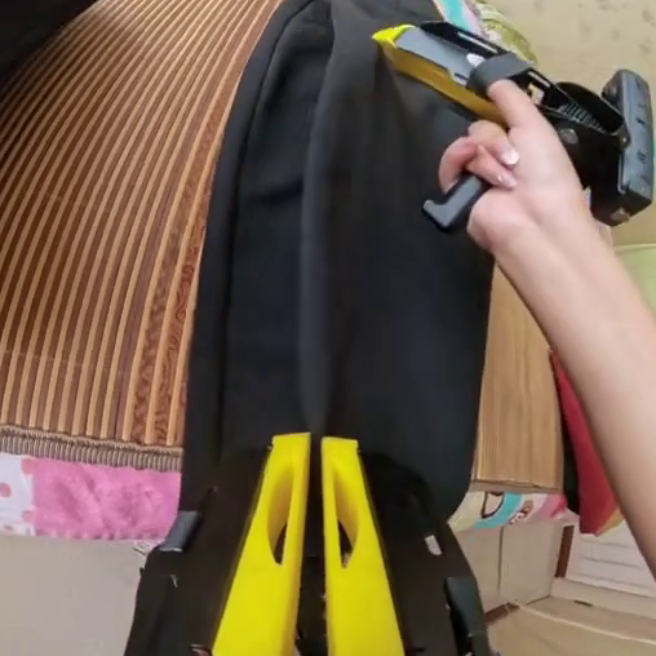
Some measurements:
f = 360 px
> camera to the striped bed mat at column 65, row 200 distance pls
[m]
0.178 m
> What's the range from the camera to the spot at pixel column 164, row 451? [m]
0.181 m
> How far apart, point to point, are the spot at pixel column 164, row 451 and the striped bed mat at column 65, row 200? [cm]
15.8 cm
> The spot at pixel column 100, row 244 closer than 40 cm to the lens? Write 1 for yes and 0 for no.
1
